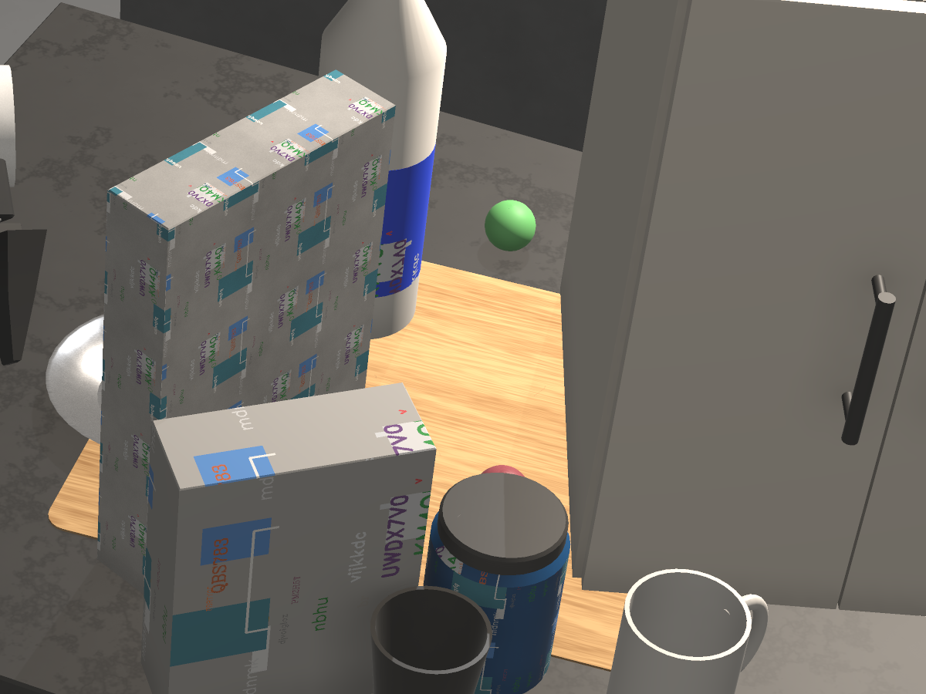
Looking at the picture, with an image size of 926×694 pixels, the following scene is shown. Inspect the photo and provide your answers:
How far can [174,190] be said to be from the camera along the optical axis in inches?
63.66

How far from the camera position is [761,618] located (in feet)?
5.683

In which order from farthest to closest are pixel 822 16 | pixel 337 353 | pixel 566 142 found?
pixel 566 142 > pixel 337 353 > pixel 822 16

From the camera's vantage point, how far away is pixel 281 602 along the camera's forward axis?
165.6 cm

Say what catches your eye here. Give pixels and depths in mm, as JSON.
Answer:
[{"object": "jar", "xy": [505, 570], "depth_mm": 1668}]

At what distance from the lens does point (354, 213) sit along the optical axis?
1.738m

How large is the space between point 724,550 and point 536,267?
378 mm

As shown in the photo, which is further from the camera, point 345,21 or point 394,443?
point 345,21

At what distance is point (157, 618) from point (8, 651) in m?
0.123

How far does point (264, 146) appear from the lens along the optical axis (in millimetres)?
1661

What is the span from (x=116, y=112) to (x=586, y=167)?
443 millimetres

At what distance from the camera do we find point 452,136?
2229 mm

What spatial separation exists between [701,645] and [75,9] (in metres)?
0.892

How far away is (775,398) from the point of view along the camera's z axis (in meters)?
1.720

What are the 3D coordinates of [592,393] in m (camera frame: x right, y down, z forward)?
(0.086, 0.031, 1.813)

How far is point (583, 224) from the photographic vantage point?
1.953 meters

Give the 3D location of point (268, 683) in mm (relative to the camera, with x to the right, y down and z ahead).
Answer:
(-121, 211, 1700)
